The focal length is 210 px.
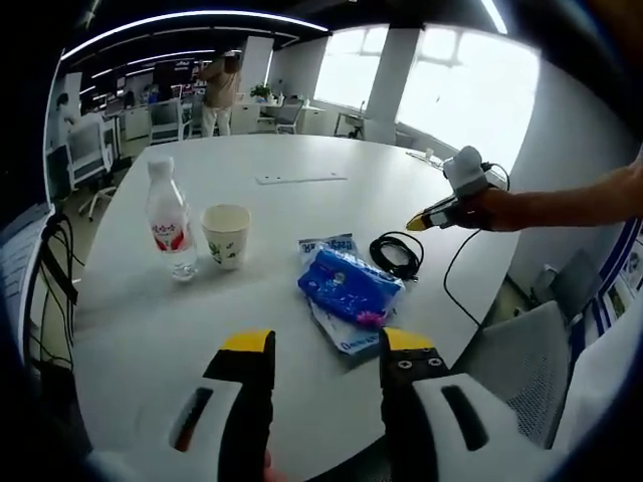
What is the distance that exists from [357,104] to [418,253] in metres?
3.78

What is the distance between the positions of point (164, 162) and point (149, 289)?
188 mm

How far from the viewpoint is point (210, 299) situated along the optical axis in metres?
0.25

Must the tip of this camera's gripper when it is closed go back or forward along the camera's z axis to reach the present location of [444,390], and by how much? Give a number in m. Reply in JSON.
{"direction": "back", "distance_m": 0.074}

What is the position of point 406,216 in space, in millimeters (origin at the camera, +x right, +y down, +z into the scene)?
(222, -65, 567)

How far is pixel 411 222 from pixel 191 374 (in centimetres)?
42.0

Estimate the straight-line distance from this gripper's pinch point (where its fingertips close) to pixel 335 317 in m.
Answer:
0.15

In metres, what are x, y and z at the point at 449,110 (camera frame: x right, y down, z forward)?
(1.583, -1.671, 2.037)

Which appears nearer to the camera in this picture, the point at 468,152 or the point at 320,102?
the point at 468,152

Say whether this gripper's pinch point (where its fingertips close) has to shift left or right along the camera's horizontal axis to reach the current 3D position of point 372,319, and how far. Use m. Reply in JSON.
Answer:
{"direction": "right", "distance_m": 0.061}

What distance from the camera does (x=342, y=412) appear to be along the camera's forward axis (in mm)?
174

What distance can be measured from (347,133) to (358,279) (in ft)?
11.14

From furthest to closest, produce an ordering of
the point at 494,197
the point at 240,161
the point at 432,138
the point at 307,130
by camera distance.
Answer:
1. the point at 307,130
2. the point at 432,138
3. the point at 240,161
4. the point at 494,197

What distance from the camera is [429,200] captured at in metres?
0.73

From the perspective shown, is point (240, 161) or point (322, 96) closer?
point (240, 161)

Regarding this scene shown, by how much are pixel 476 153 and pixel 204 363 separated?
47.0 centimetres

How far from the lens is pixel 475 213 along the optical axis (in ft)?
0.92

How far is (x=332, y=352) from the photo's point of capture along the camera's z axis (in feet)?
0.76

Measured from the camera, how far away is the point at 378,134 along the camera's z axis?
62.72 inches

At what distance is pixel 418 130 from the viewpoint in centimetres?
245.9

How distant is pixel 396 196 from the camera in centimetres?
66.8

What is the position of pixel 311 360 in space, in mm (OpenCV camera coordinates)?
(-19, 143, 219)

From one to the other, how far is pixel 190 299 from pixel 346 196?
1.509 feet

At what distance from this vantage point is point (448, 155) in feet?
7.28

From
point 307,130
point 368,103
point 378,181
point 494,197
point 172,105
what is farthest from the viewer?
point 307,130

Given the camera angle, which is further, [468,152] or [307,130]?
[307,130]

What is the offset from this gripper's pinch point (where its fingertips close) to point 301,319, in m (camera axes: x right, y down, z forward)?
(-0.031, 0.055, 0.137)
